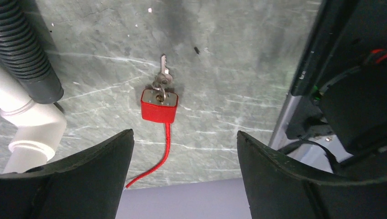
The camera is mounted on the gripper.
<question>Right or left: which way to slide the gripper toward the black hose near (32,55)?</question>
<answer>Left</answer>
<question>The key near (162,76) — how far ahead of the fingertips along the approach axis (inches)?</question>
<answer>About 2.2 in</answer>
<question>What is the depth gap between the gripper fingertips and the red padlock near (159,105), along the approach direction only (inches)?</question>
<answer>About 1.4 in</answer>
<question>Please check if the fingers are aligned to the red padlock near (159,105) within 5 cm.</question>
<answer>Yes</answer>
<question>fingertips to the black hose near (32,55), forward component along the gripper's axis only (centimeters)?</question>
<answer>About 3.1 cm</answer>
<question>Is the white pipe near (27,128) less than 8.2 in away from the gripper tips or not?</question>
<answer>Yes</answer>
